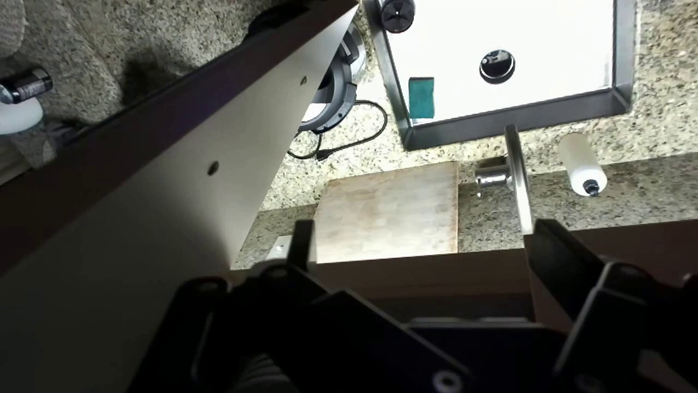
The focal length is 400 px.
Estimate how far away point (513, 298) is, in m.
0.367
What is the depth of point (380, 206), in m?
1.017
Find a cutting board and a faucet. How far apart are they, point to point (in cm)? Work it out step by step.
Cutting board: at (386, 214), depth ~ 98.5 cm
Faucet: at (493, 173), depth ~ 97.9 cm
Offset across the image ~ 28.0 cm
Depth offset = 98.5 - 97.9 = 0.6 cm
Straight-line distance = sqrt(offset across the image**2 + depth offset**2) = sqrt(28.0**2 + 0.6**2) = 28.0 cm
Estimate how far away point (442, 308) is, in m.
0.382
